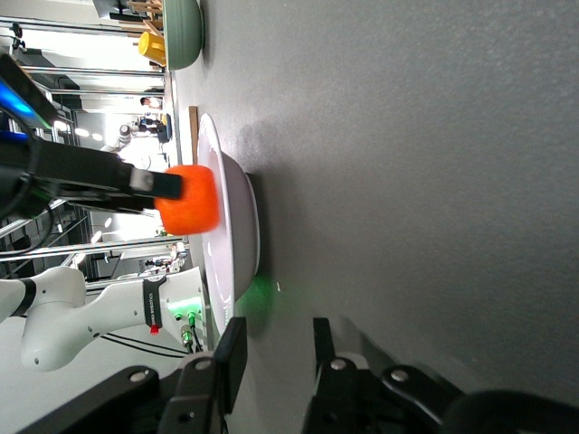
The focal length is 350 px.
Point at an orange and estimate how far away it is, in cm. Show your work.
Location: (188, 198)
Edges: (182, 164), (190, 234)
Size in pixels = sqrt((190 - 182)^2 + (234 - 164)^2) = 70 px
Actual size: about 6.7 cm
Distance from the camera = focal length * actual size / size in pixels = 350 * 6.7 / 70 = 33.5 cm
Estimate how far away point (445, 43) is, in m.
0.097
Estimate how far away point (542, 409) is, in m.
0.078
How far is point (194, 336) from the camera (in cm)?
79.7
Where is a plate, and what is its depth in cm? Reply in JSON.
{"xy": [242, 226], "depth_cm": 27.2}
